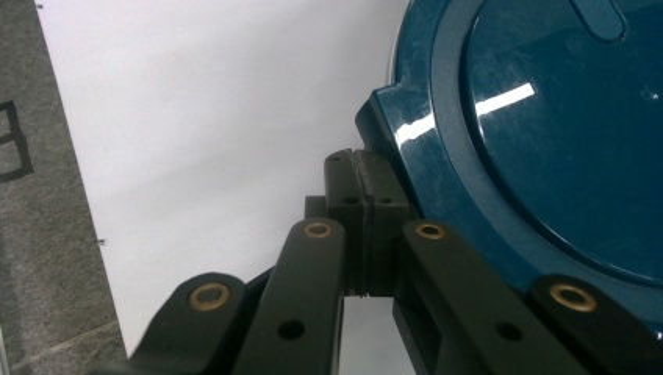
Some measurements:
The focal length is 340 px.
Query: Given 0.2 m, is the blue lid at (548,141) nearer the camera than that? True or false?
Result: true
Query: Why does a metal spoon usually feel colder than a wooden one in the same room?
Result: Metal conducts heat away from the skin faster than wood does, so it feels colder even at the same temperature.
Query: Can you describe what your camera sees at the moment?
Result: My dark gripper fingers reach up from the bottom of the view, next to a glossy, rounded blue object on the right. A plain white surface fills much of the middle, and a grey, speckled surface with some dark markings shows along the left edge.
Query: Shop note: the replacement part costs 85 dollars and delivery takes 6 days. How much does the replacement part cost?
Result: The replacement part costs 85 dollars.
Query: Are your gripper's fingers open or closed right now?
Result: My gripper is closed, with the two fingertips pressed together.
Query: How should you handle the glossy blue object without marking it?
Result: I should grip it gently by its edge and avoid dragging my fingertips across the shiny surface, which could scratch.
Query: Along the viewing direction, how far away is pixel (369,196)?
Result: ~0.088 m
